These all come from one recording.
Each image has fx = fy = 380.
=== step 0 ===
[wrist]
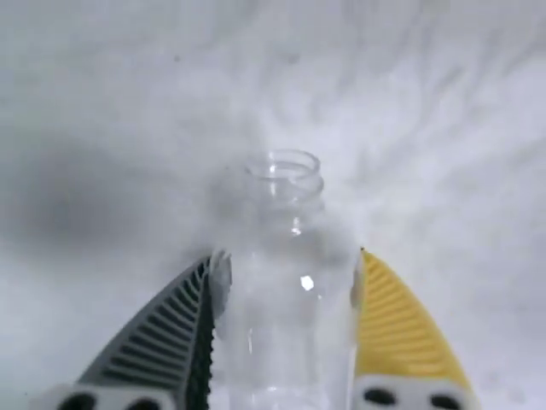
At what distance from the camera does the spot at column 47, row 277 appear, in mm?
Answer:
Approx. 134 millimeters.
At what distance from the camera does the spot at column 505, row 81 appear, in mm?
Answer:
Approx. 115 millimeters.
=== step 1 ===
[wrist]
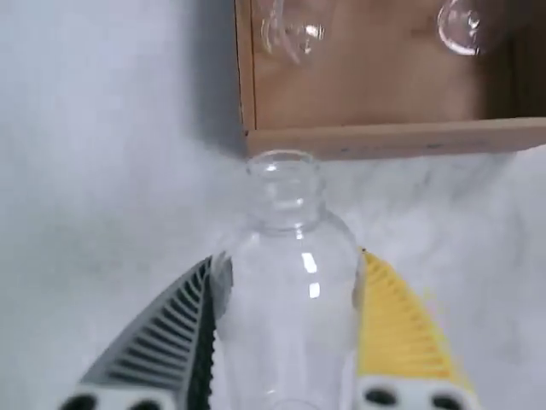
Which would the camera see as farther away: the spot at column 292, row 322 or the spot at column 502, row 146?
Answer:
The spot at column 502, row 146.
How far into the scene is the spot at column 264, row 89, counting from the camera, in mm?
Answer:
Approx. 262 millimeters.
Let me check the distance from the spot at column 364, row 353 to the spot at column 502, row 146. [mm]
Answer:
Approx. 202 millimeters.
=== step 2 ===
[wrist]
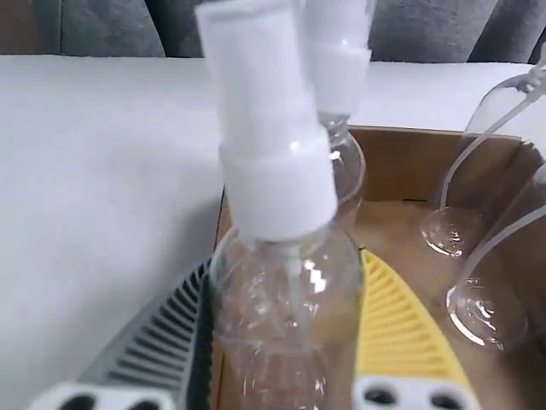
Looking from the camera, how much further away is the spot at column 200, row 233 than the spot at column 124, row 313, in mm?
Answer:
Approx. 43 millimeters.
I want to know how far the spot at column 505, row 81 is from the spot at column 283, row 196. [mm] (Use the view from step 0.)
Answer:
Approx. 74 millimeters.
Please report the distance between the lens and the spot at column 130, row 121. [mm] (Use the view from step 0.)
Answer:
Approx. 114 millimeters.
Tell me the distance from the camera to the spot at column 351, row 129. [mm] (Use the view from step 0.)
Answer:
Approx. 118 millimeters.
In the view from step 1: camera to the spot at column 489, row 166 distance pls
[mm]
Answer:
Approx. 246 millimeters.
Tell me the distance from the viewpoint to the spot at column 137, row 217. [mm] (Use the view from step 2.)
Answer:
Approx. 246 millimeters.
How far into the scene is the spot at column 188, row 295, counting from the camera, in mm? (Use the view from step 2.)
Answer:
Approx. 109 millimeters.
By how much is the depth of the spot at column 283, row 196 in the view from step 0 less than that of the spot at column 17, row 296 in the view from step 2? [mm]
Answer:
85 millimeters.
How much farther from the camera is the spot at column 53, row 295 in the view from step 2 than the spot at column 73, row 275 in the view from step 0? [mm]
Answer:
69 millimeters.
